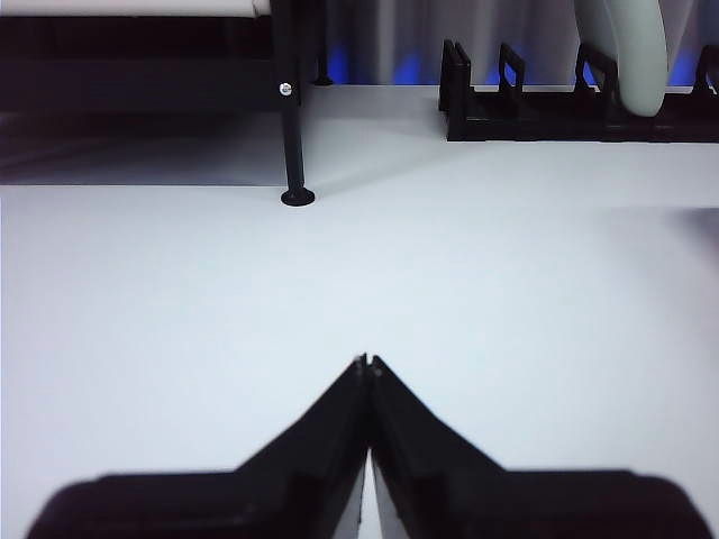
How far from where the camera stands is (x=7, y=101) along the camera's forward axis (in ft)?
1.193

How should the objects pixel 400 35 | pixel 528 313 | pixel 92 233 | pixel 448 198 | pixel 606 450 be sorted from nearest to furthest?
pixel 606 450 → pixel 528 313 → pixel 92 233 → pixel 448 198 → pixel 400 35

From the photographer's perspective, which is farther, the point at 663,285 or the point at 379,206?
the point at 379,206

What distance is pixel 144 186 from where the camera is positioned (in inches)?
18.12

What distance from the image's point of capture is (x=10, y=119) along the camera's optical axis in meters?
0.607

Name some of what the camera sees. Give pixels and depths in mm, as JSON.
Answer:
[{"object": "black rack", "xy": [561, 106], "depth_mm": 579}, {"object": "shelf leg", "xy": [294, 134], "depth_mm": 397}]

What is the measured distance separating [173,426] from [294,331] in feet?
0.276

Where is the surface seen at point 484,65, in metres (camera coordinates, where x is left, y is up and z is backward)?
(-0.166, 0.292, -0.730)

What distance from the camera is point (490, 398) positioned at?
263 mm

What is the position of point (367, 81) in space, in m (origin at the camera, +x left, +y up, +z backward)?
(0.000, 0.276, -0.745)

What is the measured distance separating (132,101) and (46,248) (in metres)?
0.126

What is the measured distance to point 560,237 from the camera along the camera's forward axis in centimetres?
38.9

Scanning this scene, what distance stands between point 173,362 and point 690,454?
0.263m

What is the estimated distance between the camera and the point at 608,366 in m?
0.280

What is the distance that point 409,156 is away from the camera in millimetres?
516

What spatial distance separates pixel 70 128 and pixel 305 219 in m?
0.350

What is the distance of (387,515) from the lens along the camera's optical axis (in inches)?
3.84

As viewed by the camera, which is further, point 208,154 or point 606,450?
point 208,154
